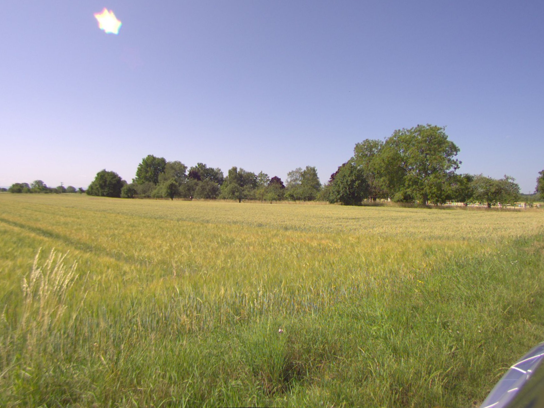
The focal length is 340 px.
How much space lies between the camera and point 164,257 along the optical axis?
8.98 m

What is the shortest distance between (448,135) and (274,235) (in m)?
59.1

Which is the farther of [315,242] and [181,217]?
[181,217]

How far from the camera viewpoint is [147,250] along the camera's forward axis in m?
10.5

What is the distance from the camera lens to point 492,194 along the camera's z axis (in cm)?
5527

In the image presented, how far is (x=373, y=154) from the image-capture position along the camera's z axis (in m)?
77.3

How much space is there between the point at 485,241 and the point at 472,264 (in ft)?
14.1

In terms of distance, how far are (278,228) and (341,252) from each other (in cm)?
818

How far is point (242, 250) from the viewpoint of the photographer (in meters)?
10.3

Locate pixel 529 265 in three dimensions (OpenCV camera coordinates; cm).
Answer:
(541, 123, 748)

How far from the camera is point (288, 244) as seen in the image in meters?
11.0

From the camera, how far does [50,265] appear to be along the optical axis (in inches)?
280

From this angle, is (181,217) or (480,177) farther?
(480,177)

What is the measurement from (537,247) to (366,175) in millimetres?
67791

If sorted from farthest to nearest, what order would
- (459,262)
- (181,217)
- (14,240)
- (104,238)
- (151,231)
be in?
(181,217)
(151,231)
(104,238)
(14,240)
(459,262)

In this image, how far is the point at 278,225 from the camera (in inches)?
744

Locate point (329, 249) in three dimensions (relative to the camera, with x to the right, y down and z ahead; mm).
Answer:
(1636, 1261, 9791)

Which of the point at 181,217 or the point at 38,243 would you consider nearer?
the point at 38,243

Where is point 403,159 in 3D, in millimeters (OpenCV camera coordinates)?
(22860, -7437, 60693)

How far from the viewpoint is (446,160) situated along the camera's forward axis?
5692 centimetres

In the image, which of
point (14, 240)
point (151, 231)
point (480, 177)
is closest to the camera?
point (14, 240)

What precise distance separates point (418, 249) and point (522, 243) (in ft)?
16.5

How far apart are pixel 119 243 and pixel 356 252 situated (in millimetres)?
8525
